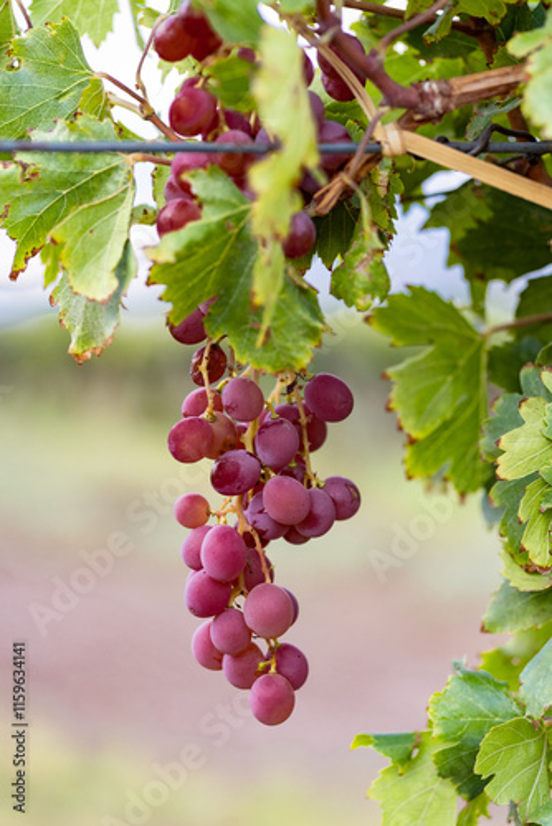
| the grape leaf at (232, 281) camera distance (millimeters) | 503 |
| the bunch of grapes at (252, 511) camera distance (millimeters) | 595 |
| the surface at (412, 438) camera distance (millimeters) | 664 |
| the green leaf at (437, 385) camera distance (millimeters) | 672 |
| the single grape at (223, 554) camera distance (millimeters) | 570 |
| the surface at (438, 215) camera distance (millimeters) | 775 |
